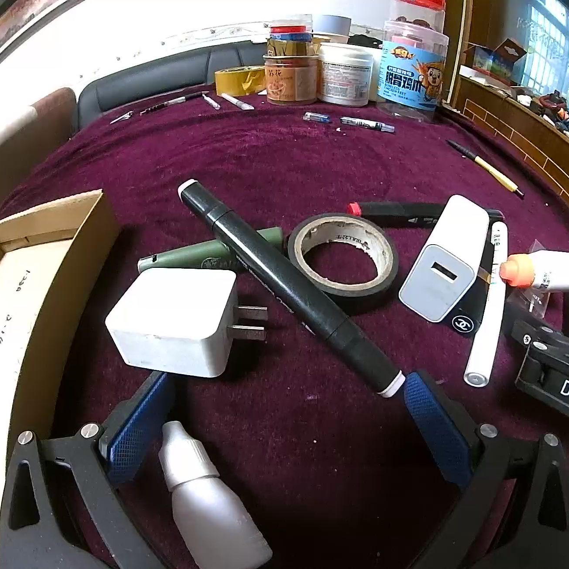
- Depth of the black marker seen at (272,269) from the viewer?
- around 11 cm
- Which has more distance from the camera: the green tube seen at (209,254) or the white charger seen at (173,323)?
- the green tube
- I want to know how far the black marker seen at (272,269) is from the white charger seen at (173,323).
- around 5 cm
